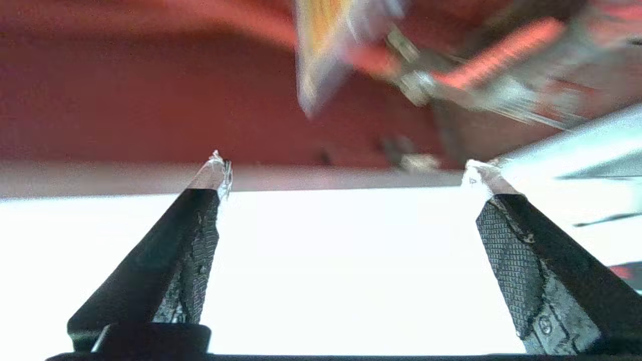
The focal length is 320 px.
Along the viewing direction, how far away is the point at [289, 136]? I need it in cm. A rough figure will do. 28cm.
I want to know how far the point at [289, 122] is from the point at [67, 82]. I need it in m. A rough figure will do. 0.16m.
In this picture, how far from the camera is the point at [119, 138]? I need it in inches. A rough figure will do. 9in.
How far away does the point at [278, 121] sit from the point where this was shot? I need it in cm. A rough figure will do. 28cm.
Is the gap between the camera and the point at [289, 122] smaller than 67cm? Yep.
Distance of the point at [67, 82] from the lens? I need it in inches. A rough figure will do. 8in.
